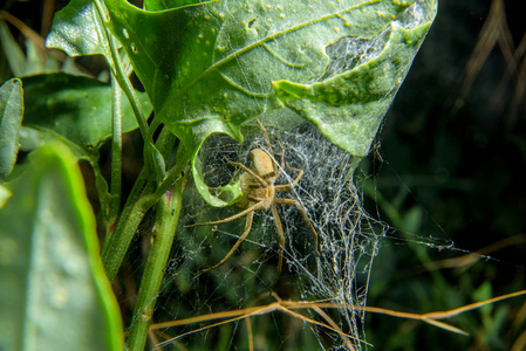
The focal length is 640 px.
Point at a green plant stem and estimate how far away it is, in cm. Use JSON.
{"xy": [139, 206], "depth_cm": 12.5}
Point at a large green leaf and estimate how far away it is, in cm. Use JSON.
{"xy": [74, 110], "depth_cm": 15.9}
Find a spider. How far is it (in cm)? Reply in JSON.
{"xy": [263, 197], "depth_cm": 16.5}
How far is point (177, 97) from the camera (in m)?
0.119
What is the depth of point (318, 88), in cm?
11.0
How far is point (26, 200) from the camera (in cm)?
7.9
